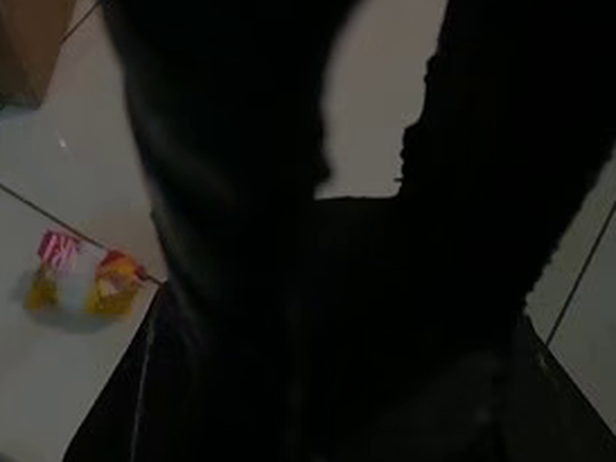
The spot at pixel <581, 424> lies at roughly 0.08 metres from the camera.
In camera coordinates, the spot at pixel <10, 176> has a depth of 0.87 metres.
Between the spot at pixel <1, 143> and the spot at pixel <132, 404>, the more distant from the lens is the spot at pixel <1, 143>.
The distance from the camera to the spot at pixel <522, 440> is 0.07 metres.
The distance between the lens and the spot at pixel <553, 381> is 0.08 metres.
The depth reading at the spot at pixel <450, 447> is 0.07 metres.
